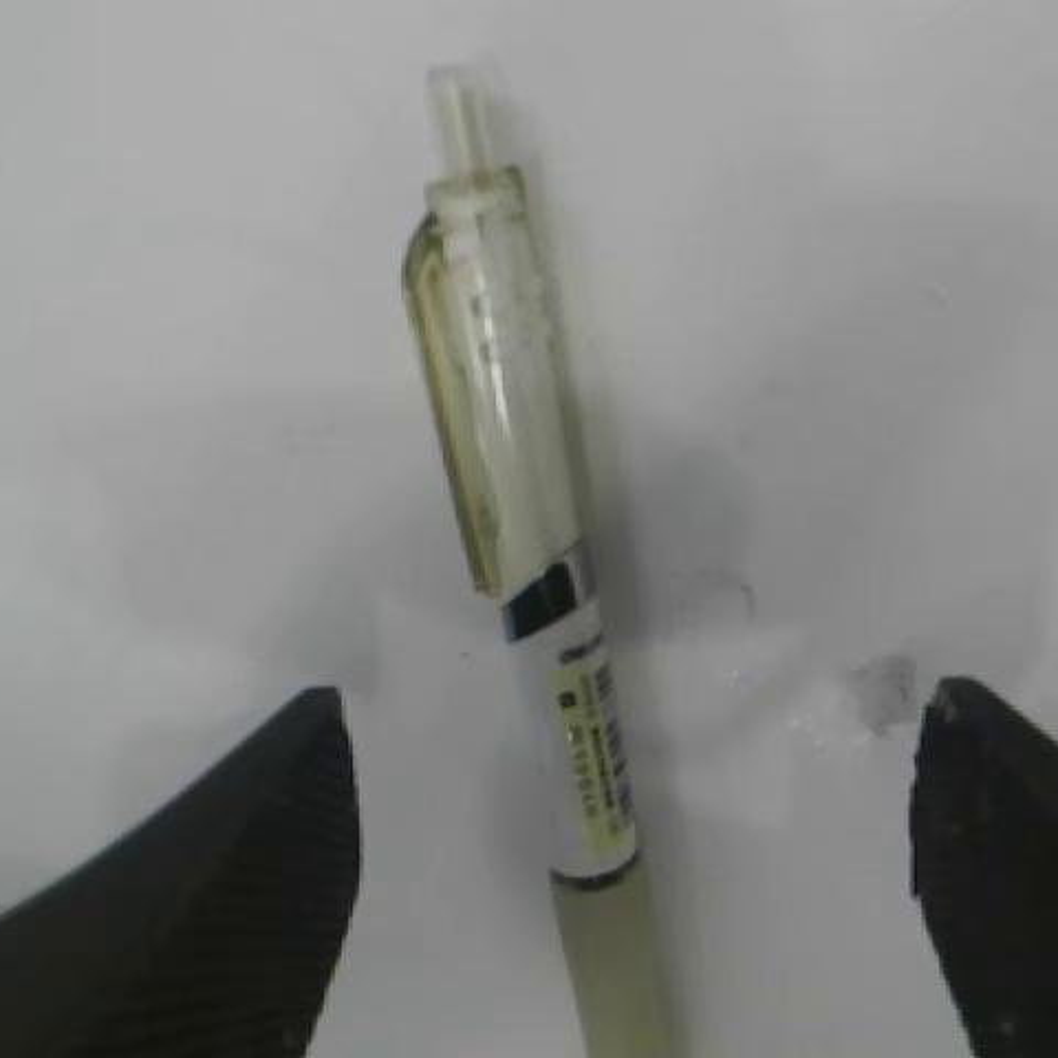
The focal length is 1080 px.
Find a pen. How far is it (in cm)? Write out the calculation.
Pixel: (474, 298)
Edges: (474, 580), (588, 555)
Apparent size = √((588 - 474)² + (580 - 555)²) = 117 px
Actual size ≈ 1.4 cm
Distance = focal length × actual size / apparent size = 1080 × 1.4 / 117 = 12.9 cm
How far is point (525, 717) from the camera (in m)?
0.131
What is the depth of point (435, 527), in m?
0.135
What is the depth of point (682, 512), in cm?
13.2
